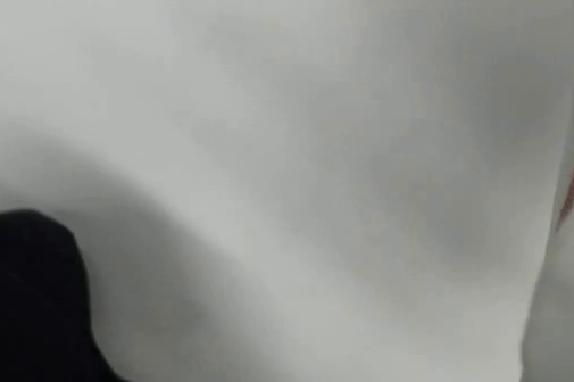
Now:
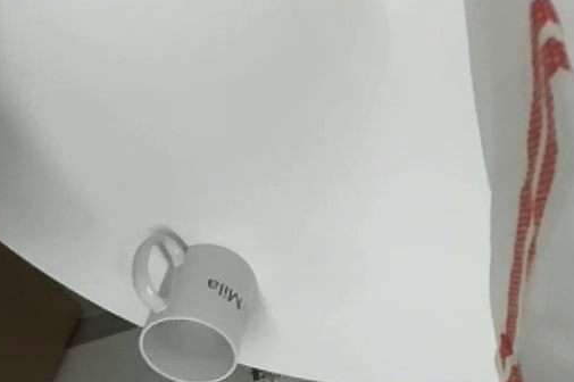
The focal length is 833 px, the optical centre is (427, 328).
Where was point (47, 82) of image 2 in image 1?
[368, 379]
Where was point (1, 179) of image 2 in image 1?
out of view
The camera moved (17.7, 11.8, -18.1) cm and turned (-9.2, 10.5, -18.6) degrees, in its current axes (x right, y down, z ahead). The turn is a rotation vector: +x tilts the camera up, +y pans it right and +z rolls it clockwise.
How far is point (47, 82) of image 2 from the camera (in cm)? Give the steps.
Match in image 1: (368, 379)
Lens distortion: small
With the camera's turn undone = (368, 379) rotated by (9.2, -10.5, 18.6) degrees = (221, 199)
Disparity in x = 221 - 47 = 174 px
Pixels from centre = 221 - 427 = -206 px
Depth = (focal length * move right - pixels from centre * move ahead) / disparity = (833 * 17.7 - (-206) * (-18.1)) / 174 = (14744.1 - 3728.6) / 174 = 11015.5 / 174 = 63.3 cm
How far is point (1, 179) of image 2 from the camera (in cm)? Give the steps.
Match in image 1: out of view, so can't triangulate
Depth ≈ 70.2 cm
